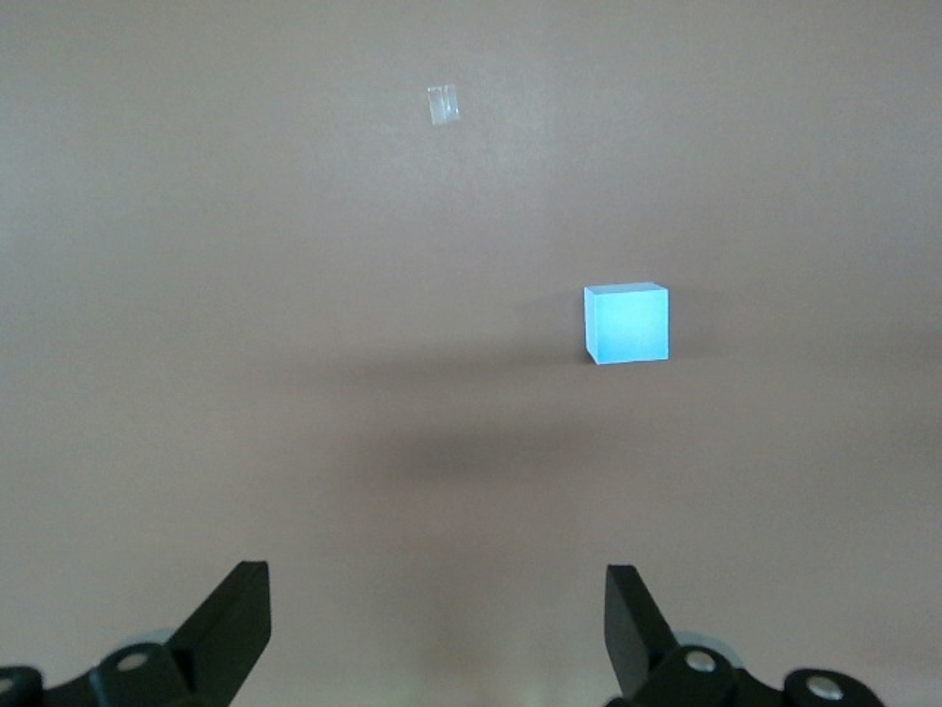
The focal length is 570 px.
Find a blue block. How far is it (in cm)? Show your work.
Location: (629, 323)
Endpoints: (585, 324), (668, 324)
Span in pixels = 668 - 585 = 83 px
Actual span ~ 7.0 cm
Depth = focal length * actual span / span in pixels = 570 * 7.0 / 83 = 48.1 cm
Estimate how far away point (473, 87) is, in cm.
48.3
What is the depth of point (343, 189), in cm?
50.6
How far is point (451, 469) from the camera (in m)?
0.572
